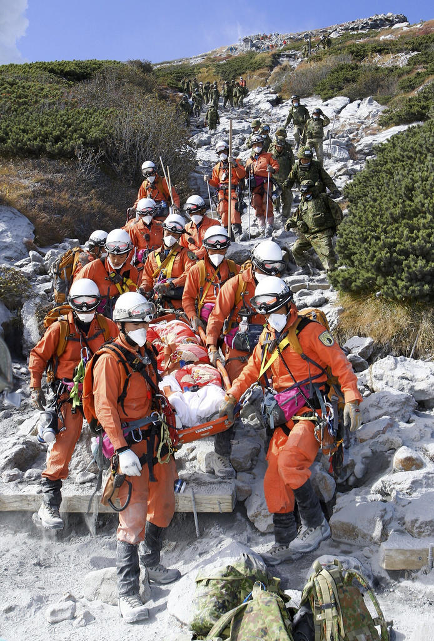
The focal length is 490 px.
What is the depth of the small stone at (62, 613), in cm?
350.4
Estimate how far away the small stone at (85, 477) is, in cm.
485.2
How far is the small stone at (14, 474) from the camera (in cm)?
493.8
